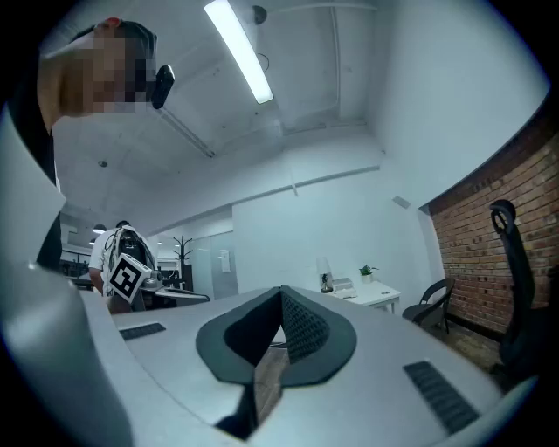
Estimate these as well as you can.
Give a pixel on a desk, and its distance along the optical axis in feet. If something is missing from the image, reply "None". (375, 298), 2.6 ft
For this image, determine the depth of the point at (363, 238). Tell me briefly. 4.7 ft from the camera.
